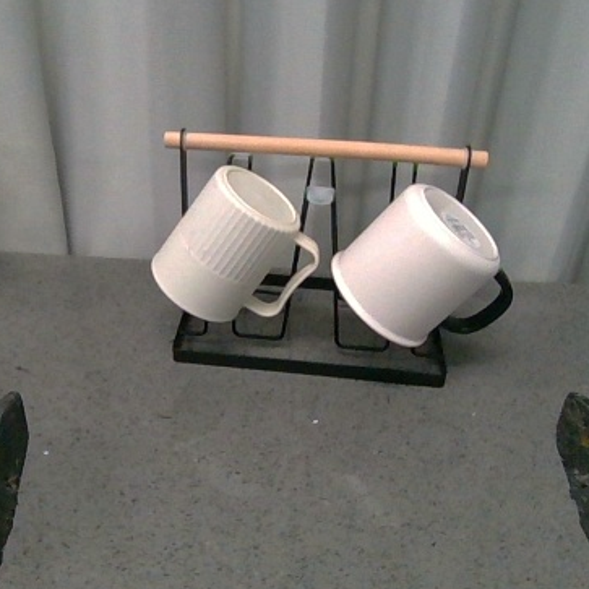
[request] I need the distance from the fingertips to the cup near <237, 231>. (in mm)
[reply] 362
